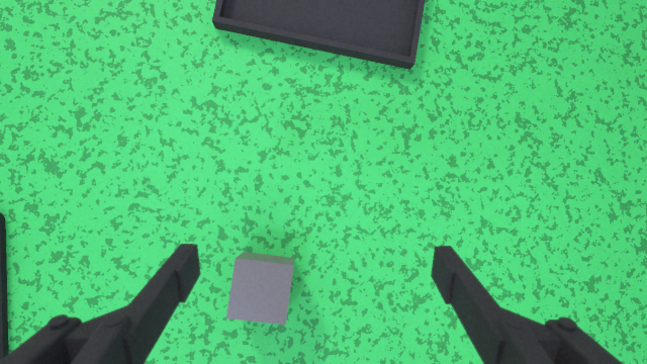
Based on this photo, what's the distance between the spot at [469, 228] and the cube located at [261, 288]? ~179mm.
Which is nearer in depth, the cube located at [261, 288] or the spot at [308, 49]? The cube located at [261, 288].
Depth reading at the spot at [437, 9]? ~316mm.
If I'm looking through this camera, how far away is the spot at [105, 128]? ~284mm.
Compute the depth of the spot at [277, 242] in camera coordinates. ~287mm.
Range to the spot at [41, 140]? ~280mm.
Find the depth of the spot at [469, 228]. ~301mm.
